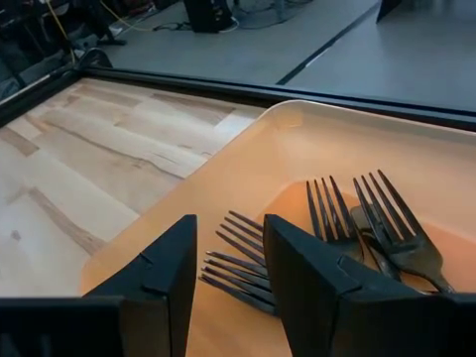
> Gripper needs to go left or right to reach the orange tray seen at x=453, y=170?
right
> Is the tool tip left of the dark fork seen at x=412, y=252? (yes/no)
yes
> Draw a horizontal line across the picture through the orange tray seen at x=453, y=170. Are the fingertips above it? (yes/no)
no
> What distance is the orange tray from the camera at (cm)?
17.4 cm
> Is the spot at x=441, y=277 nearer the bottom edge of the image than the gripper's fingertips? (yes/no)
yes
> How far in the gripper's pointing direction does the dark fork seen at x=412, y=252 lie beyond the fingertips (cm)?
5.8 cm
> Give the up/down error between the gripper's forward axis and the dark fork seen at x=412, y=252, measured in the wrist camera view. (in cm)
4.7 cm down
